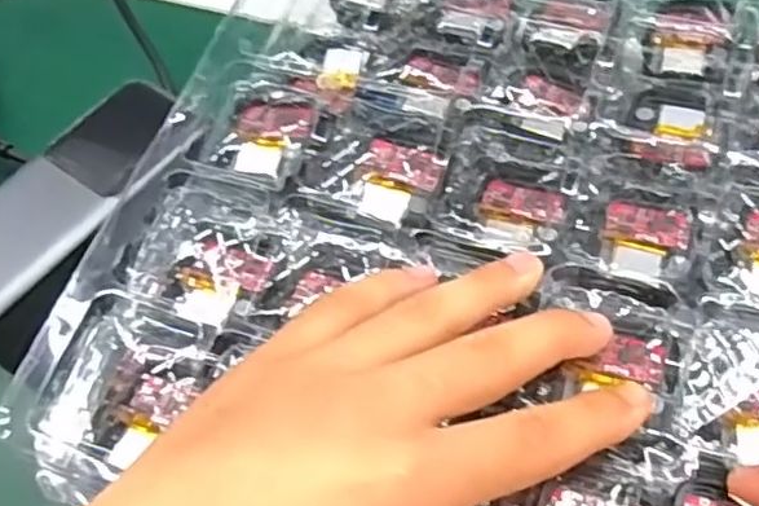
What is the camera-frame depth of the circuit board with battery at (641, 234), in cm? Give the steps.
Opposite edges: (600, 237), (692, 237)
Real size across the line of sight ≈ 3.3 cm
Size in pixels = 692 - 600 = 92 px
Focal length ≈ 750 px
Distance from the camera = focal length · real size / size in pixels = 750 · 3.3 / 92 = 26.9 cm
